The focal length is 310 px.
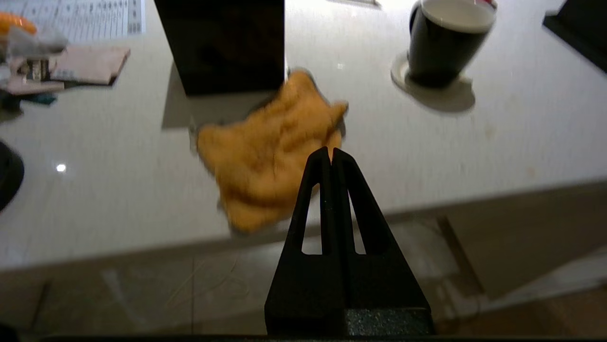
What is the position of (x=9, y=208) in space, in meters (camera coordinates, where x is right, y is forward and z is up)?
(-0.274, 0.282, -0.030)

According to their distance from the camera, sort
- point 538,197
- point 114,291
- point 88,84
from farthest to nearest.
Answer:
point 114,291, point 88,84, point 538,197

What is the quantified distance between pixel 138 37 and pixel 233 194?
0.342m

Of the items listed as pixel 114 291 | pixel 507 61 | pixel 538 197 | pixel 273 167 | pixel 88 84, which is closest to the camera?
pixel 273 167

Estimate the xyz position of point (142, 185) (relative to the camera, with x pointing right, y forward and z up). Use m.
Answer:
(-0.163, 0.306, -0.010)

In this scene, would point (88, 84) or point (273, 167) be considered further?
point (88, 84)

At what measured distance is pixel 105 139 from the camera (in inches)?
13.30

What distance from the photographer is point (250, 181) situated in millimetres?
292

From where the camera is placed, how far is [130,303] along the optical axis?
3.541 ft

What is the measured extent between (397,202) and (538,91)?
307mm

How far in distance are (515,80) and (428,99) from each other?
0.486ft

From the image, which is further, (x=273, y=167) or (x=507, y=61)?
(x=507, y=61)

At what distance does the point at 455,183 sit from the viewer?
34.2cm

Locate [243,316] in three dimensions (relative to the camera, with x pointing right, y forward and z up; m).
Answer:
(-0.214, 1.059, -0.484)

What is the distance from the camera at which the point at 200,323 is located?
1.044 m

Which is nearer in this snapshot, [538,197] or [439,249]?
[538,197]

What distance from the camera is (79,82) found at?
0.387 metres

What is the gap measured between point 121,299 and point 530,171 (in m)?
1.254

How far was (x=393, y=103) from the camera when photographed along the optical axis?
1.370 ft

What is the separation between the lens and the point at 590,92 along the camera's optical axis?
438 mm

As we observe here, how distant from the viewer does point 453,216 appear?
32.9cm

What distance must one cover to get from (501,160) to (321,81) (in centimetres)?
25.1

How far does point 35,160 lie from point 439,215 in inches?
16.75
